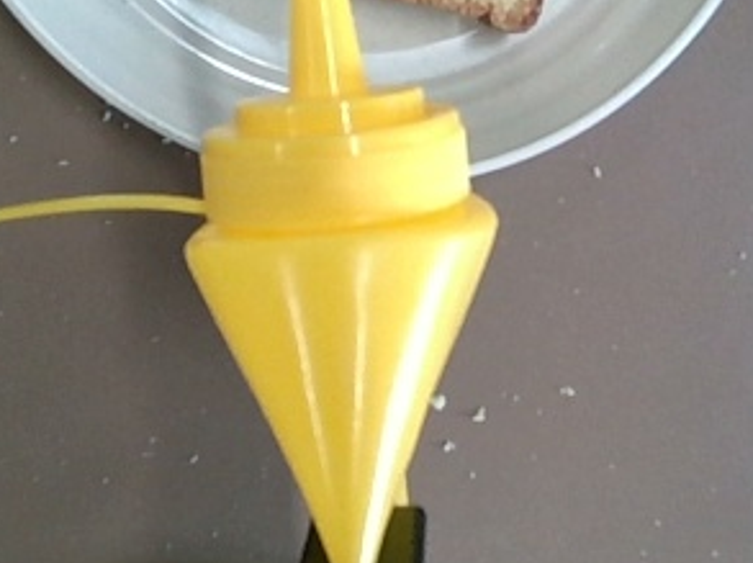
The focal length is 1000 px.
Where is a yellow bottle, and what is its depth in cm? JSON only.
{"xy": [340, 250], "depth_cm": 13.7}
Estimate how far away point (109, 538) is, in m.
0.272
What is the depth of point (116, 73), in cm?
22.5
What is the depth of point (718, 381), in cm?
30.0
